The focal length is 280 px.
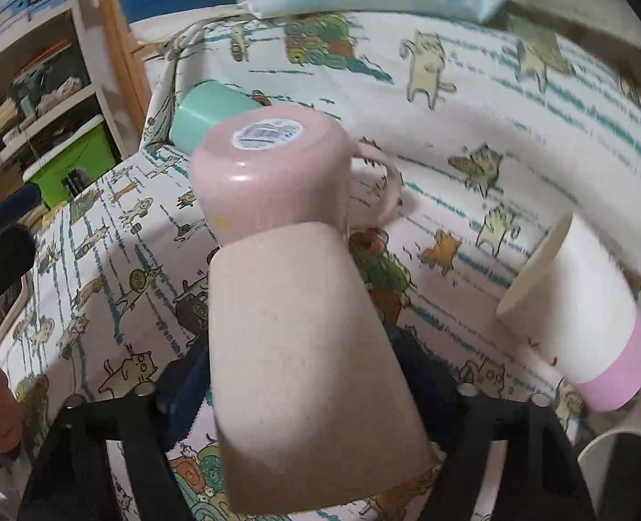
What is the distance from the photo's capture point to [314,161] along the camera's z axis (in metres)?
0.107

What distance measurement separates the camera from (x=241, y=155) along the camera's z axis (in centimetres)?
10.8

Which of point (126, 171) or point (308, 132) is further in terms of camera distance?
point (126, 171)

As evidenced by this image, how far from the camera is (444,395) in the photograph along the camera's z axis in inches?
2.77

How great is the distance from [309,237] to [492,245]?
158mm

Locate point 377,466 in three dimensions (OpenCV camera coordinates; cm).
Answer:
(1.5, 5.3, 5.5)

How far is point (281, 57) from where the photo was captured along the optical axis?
20.1cm

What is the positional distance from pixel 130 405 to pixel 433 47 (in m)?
0.224

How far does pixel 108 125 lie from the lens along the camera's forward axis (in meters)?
0.798

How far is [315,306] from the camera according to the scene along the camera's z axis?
8.7cm

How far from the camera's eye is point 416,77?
140mm

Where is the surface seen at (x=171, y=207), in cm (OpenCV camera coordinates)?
(-14.6, -5.3, 23.8)

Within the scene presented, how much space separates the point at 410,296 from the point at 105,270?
25.0cm

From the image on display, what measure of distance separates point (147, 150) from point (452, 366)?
46.3cm

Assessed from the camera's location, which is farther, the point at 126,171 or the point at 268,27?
the point at 126,171

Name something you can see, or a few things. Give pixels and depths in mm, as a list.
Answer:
- upside-down pink mug (271, 174): 104 mm
- beige cup (307, 361): 75 mm

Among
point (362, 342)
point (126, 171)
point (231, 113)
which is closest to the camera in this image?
point (362, 342)

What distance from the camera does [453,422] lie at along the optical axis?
63mm
